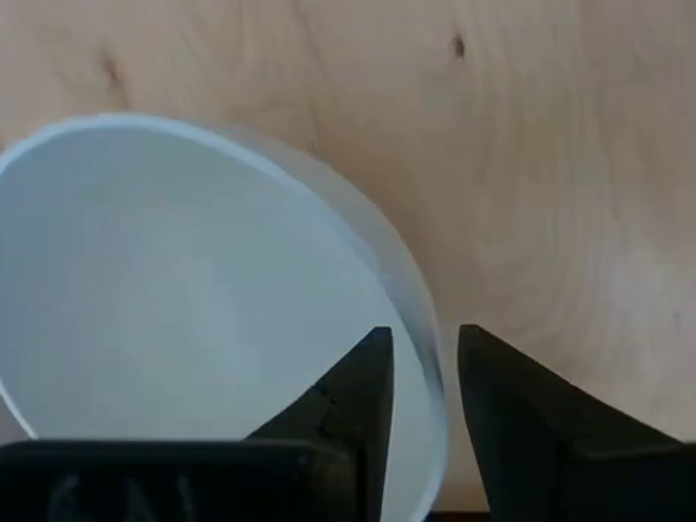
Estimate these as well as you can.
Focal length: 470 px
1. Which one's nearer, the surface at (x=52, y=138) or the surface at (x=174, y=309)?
the surface at (x=52, y=138)
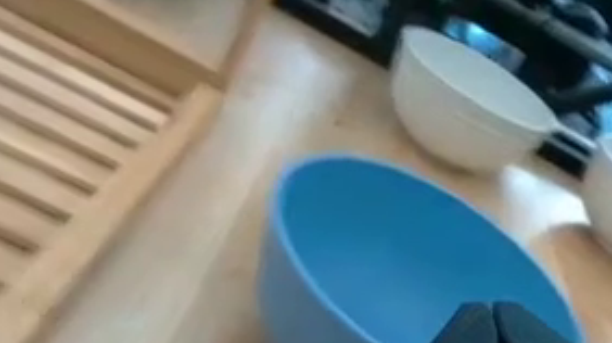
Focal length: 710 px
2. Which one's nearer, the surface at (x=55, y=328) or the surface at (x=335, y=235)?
the surface at (x=55, y=328)
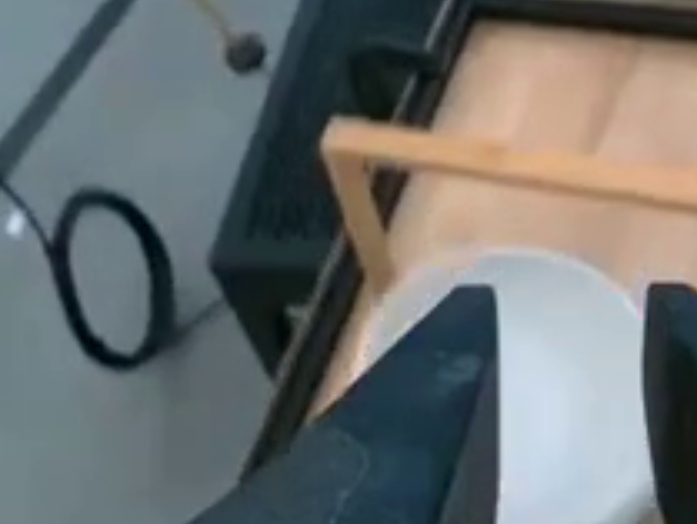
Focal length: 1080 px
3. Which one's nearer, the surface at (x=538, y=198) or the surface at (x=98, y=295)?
the surface at (x=538, y=198)
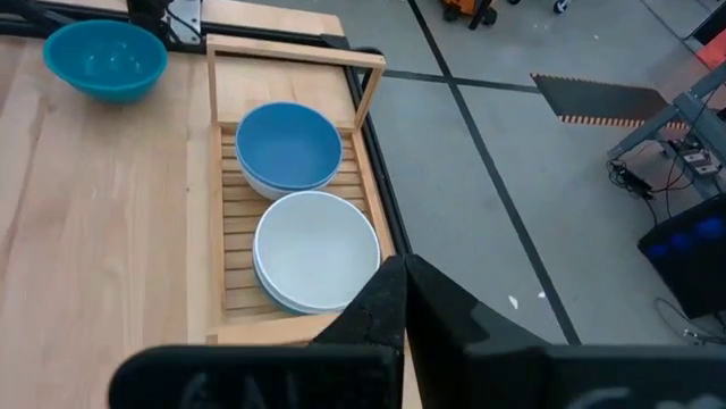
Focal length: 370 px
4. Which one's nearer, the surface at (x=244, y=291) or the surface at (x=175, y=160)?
the surface at (x=244, y=291)
